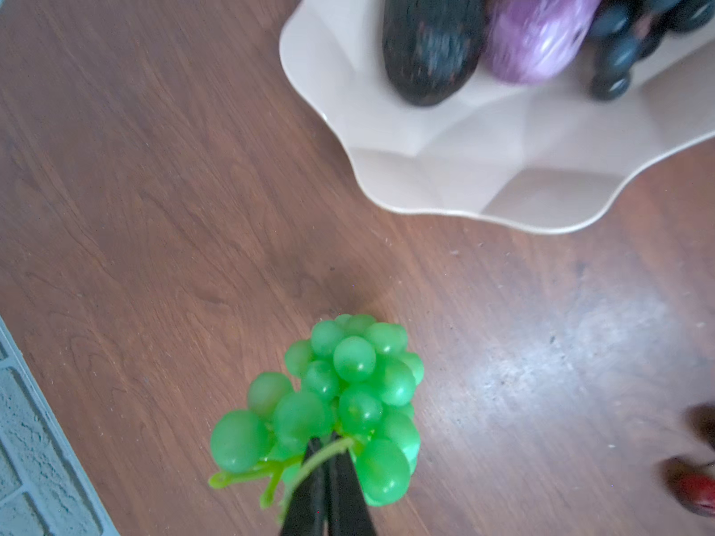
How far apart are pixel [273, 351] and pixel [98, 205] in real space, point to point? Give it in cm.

23.5cm

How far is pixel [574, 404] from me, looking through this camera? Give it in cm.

23.9cm

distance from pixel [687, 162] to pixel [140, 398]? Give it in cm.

49.5cm

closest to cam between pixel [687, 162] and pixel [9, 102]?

Pixel [687, 162]

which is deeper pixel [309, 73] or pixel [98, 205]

Pixel [98, 205]

